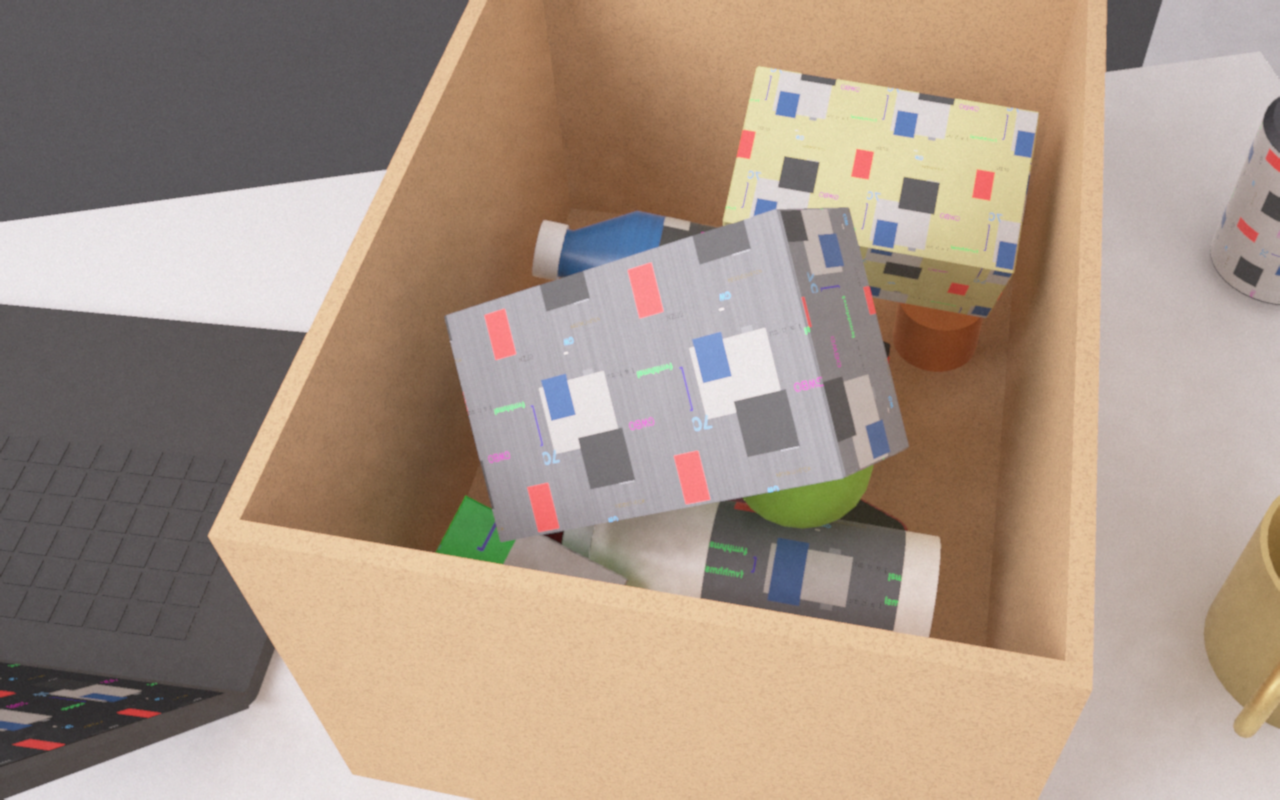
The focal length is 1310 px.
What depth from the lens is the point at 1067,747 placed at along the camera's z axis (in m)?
0.624

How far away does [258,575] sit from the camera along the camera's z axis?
478mm

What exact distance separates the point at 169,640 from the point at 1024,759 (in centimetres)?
43.2

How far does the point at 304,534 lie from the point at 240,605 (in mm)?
248

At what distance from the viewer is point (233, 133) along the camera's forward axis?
3.459 ft

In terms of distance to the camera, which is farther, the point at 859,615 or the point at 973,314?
the point at 973,314

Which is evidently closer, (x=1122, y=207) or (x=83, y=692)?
(x=83, y=692)

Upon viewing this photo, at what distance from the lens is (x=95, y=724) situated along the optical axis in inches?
21.54

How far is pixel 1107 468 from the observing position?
2.354 feet

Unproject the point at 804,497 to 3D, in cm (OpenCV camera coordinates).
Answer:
(6.9, 4.1, 54.9)

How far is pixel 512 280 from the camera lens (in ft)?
2.468

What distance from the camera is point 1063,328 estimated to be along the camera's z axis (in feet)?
1.752

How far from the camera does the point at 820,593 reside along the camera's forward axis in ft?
1.870

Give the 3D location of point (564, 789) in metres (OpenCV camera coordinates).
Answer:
(-0.034, 0.174, 0.585)

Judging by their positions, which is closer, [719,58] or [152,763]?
[152,763]

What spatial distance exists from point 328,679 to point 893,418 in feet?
0.833

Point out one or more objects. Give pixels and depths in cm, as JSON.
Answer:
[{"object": "box", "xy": [680, 376], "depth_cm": 48.7}]

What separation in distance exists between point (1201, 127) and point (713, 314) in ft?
1.811
